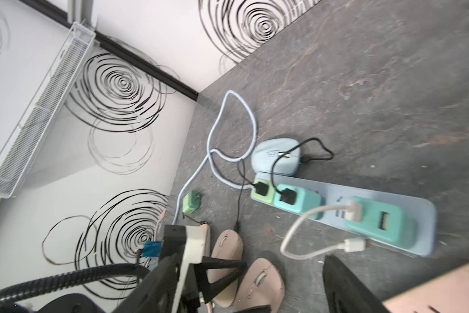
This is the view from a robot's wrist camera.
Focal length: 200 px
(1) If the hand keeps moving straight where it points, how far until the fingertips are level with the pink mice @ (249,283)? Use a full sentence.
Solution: Ignoring sideways offset, the pink mice @ (249,283) is ahead of the fingertips along the approach axis by 10.8 cm.
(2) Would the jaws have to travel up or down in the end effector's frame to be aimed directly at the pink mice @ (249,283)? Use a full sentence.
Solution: In the gripper's own frame, pointing straight at the pink mice @ (249,283) requires the gripper to move down.
